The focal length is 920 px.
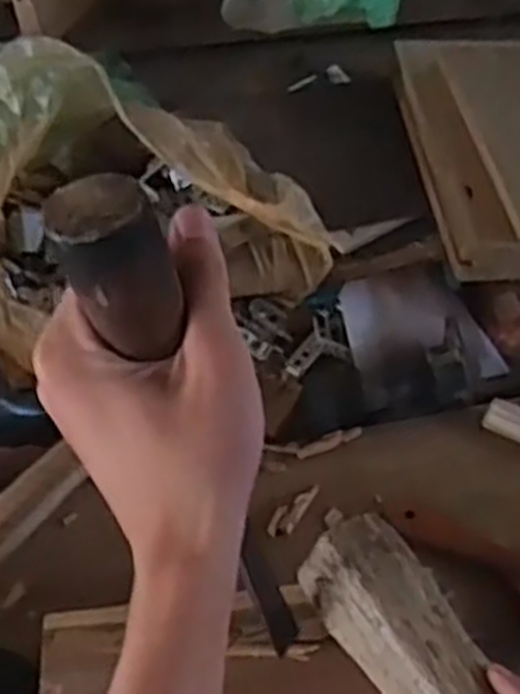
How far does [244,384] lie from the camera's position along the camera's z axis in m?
0.325

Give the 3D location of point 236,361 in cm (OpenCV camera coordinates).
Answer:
(-0.8, 0.5, 32.5)

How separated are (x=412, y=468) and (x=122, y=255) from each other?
0.406m

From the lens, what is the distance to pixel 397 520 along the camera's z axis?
2.057ft

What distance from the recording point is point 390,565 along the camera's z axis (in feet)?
1.616

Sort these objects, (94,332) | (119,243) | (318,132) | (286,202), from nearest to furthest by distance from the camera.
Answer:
(119,243) < (94,332) < (286,202) < (318,132)

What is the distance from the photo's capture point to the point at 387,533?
0.507 metres

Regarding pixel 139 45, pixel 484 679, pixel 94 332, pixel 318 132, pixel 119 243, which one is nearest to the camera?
pixel 119 243

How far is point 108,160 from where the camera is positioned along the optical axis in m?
0.813

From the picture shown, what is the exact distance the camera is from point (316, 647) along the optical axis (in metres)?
0.515

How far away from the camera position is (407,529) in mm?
620

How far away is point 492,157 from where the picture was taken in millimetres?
750

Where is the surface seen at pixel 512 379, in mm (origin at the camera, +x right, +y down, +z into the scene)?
(201, 26, 723)

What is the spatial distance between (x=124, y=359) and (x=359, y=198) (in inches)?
19.41

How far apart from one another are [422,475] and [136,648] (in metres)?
0.382

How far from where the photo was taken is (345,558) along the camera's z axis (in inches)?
19.15

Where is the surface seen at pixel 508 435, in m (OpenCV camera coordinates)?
(0.184, 0.065, 0.670)

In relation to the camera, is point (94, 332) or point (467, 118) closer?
point (94, 332)

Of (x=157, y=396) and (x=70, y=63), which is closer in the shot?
(x=157, y=396)

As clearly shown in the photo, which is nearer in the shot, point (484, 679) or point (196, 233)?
point (196, 233)

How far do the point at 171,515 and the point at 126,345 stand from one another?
0.199 feet

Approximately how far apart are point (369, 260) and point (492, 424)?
0.546ft

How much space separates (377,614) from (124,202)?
27.6cm
